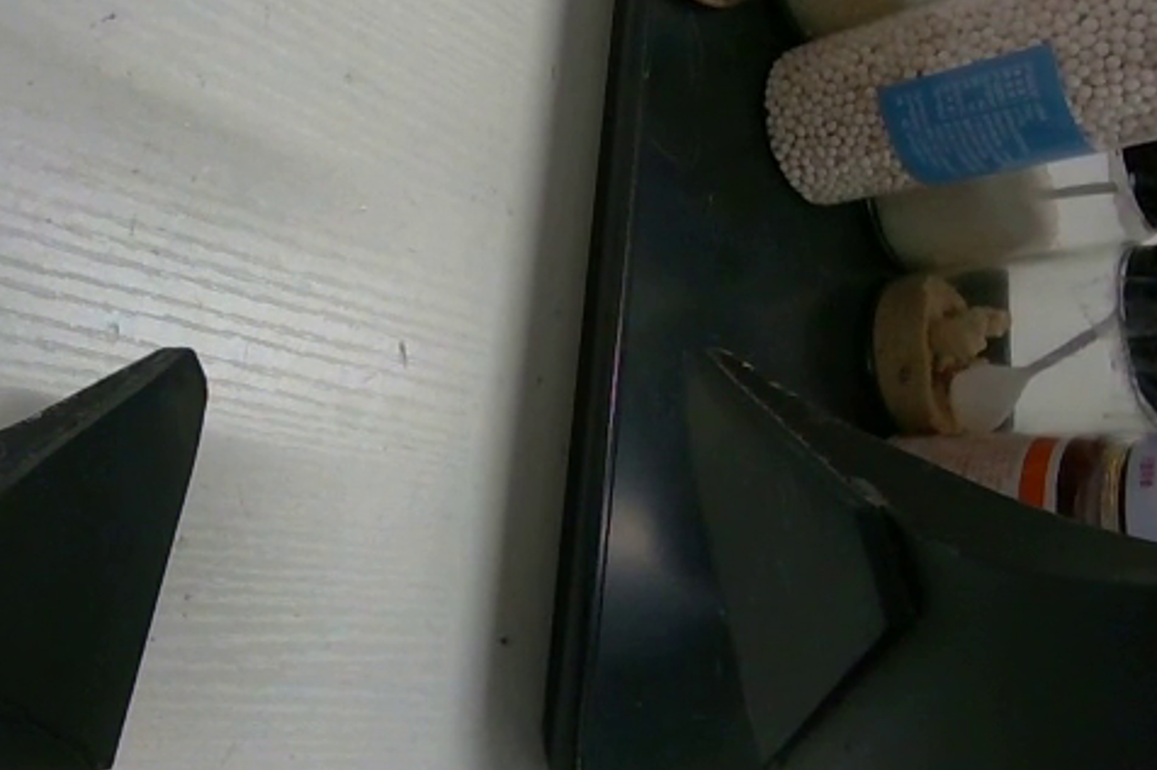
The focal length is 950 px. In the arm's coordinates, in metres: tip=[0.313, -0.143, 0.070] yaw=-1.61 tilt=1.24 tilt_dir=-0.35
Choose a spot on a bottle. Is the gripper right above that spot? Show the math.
Bottle: at (1153, 489)
Where the gripper would land: (254, 399)
Offset right in the picture ~ 0.232 m
Offset up in the picture ~ -0.019 m
Picture right, in the arm's axes = (cos(yaw), sin(yaw)) = (cos(-1.61), sin(-1.61)) = (-0.039, -0.999)
Picture up, in the arm's axes = (-sin(yaw), cos(yaw)) = (0.999, -0.039)
Move = offset right * picture right + offset up * picture up = 0.232 * (-0.039, -0.999) + (-0.019) * (0.999, -0.039) = (-0.028, -0.231) m
Goal = tip + move = (0.313, -0.143) + (-0.028, -0.231) = (0.285, -0.374) m
Length of the move = sqrt((-0.028)**2 + (-0.231)**2) = 0.233 m
Lined up (within 0.02 m)? 0.233 >= 0.02, so no
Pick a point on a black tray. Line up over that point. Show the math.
Black tray: at (710, 253)
Where the gripper would land: (254, 399)
Offset right in the picture ~ 0.153 m
Offset up in the picture ~ 0.054 m
Picture right, in the arm's axes = (cos(yaw), sin(yaw)) = (cos(-1.61), sin(-1.61)) = (-0.039, -0.999)
Picture up, in the arm's axes = (-sin(yaw), cos(yaw)) = (0.999, -0.039)
Move = offset right * picture right + offset up * picture up = 0.153 * (-0.039, -0.999) + 0.054 * (0.999, -0.039) = (0.048, -0.155) m
Goal = tip + move = (0.313, -0.143) + (0.048, -0.155) = (0.361, -0.298) m
Length of the move = sqrt(0.048**2 + (-0.155)**2) = 0.162 m
Already lined up (within 0.02 m)? 0.162 >= 0.02, so no
